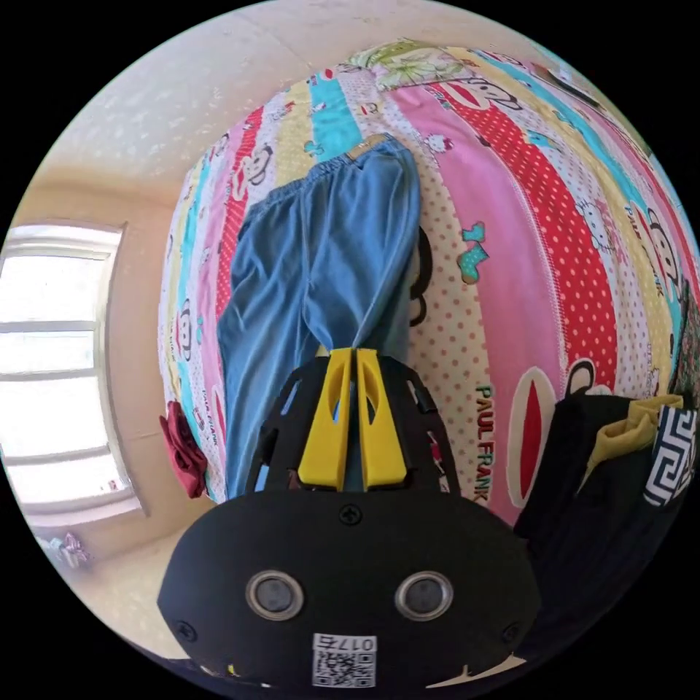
Input: Measure the spot at column 293, row 208 to the light blue jeans at column 314, row 254, straight line. Answer in cm. Return JSON.
Output: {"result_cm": 11.6}
Input: Along the viewing direction, how far away is the spot at column 293, row 208 in cm? Return JSON.
Output: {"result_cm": 28.7}
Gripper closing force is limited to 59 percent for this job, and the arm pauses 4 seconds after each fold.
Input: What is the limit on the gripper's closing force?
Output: The gripper's closing force is limited to 59 percent.
Input: Checking: how far is the small dark red cloth at column 182, row 455 from my camera right now in cm? Return JSON.
Output: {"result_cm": 48.3}
Input: Between the light blue jeans at column 314, row 254 and the spot at column 189, row 405, which is nearer the lens? Return JSON.
Output: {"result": "light blue jeans at column 314, row 254"}
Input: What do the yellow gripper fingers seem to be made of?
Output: Plastic
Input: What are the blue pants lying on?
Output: A colorful striped bedcover
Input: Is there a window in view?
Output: Yes, on the left
